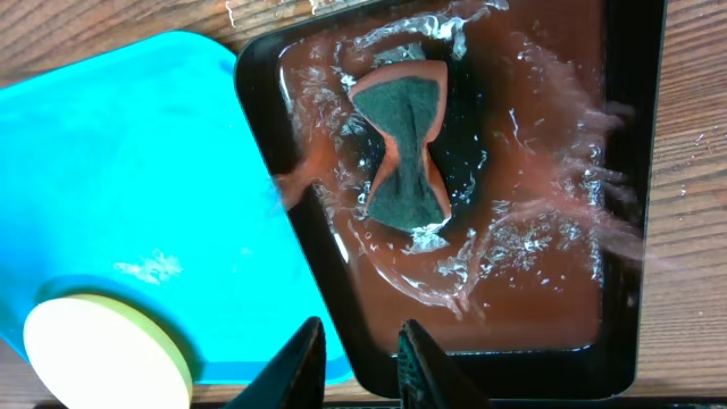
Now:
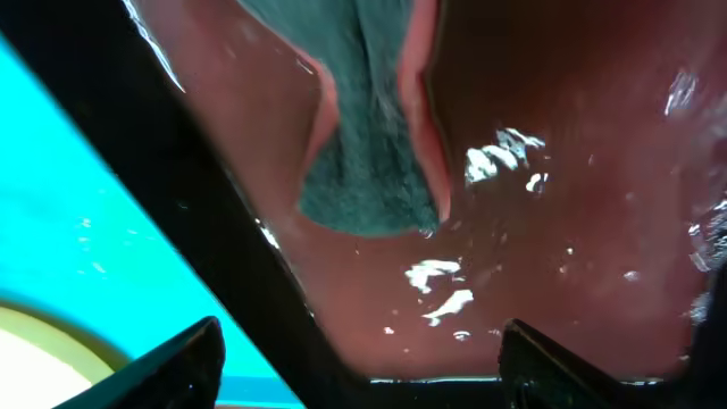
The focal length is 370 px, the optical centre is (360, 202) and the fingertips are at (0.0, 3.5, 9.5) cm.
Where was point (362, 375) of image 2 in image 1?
[382, 350]
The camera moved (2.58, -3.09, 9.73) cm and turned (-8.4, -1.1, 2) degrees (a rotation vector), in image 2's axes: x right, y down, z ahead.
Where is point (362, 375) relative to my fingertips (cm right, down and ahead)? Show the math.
In image 1: (382, 350)
Lens distortion: small
Without the rotation = (382, 350) rotated by (8.4, 1.1, -2) degrees = (392, 289)
Shift in y = 289 - 375 = -86 px
Pixels from centre = 289 - 202 = 87 px
Depth = (focal length · move down - pixels from centre · move ahead) / shift = (370 · (-3.09) - 87 · 9.73) / (-86) = (-1143.3 - 846.51) / (-86) = -1989.81 / (-86) = 23.1 cm
Right of the camera = (x - centre x) · depth / focal length = (362 - 360) · 23.1 / 370 = 0.1 cm
Down from the camera = (y - centre y) · depth / focal length = (375 - 202) · 23.1 / 370 = 10.8 cm
From the fingertips = (right, down, depth) - fingertips = (0.1, 10.8, 23.1) - (0.0, 3.5, 9.5) = (0.1, 7.3, 13.6) cm
Between the fingers? no
